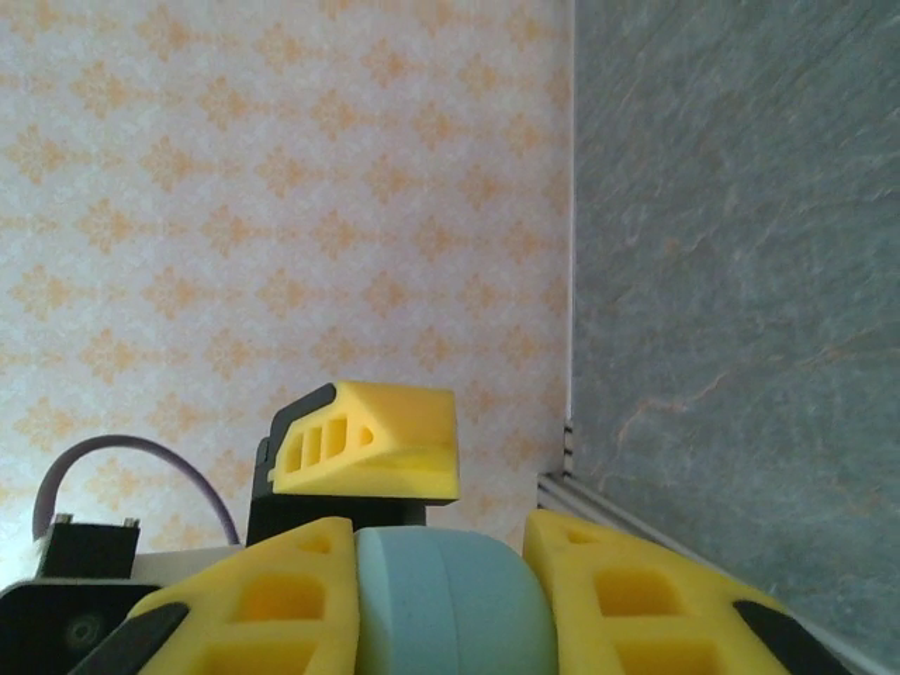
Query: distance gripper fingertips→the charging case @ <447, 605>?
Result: about 2.7 centimetres
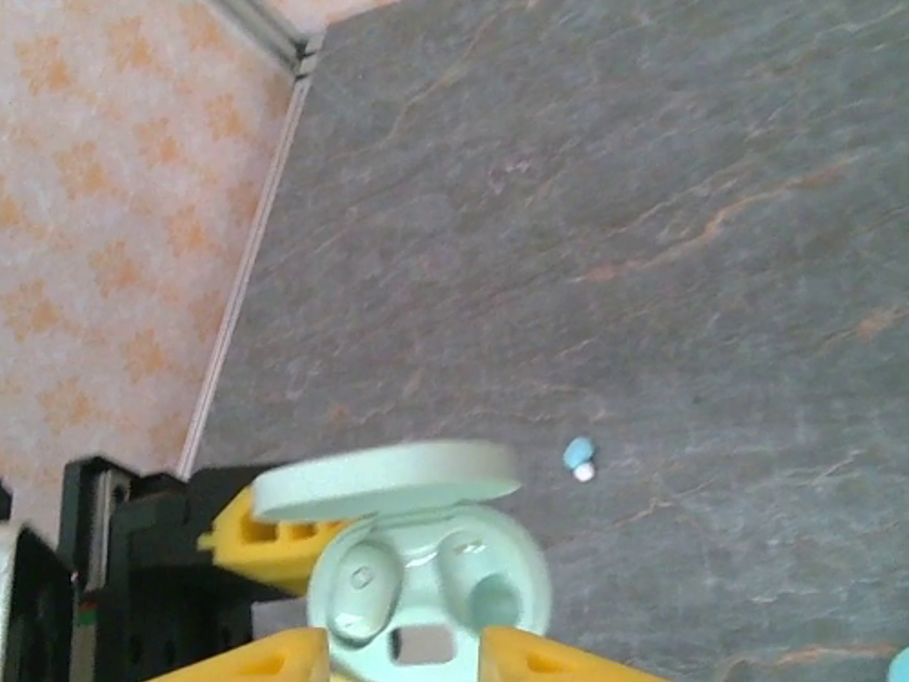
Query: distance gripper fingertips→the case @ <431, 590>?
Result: about 6.9 centimetres
